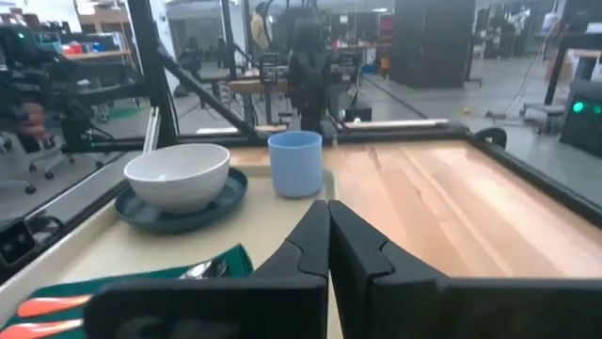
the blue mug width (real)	80mm.
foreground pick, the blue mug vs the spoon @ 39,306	The spoon.
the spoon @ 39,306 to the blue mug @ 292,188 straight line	324mm.
